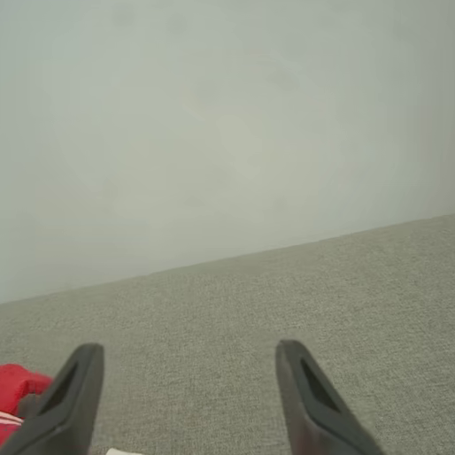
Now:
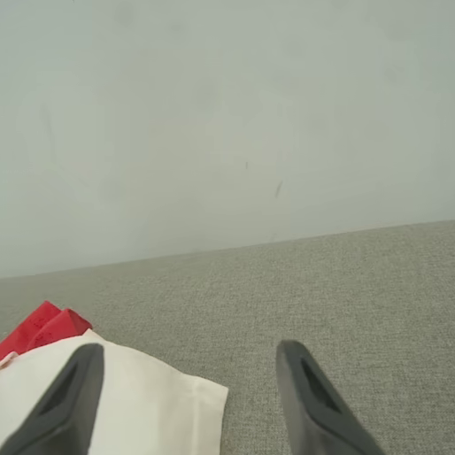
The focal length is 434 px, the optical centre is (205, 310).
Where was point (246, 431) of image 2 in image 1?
hidden
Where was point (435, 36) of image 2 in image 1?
[248, 95]
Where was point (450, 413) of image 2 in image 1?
[222, 416]
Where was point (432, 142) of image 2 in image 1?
[259, 182]
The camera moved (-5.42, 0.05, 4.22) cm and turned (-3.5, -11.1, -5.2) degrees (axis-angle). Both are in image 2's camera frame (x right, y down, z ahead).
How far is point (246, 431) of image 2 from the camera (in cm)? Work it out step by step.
Same point in image 1: hidden, so can't triangulate
Estimated depth ≈ 19.6 cm
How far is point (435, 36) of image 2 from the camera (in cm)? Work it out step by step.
Same point in image 1: (248, 95)
Lens distortion: too large to triangulate
Estimated depth ≈ 38.0 cm
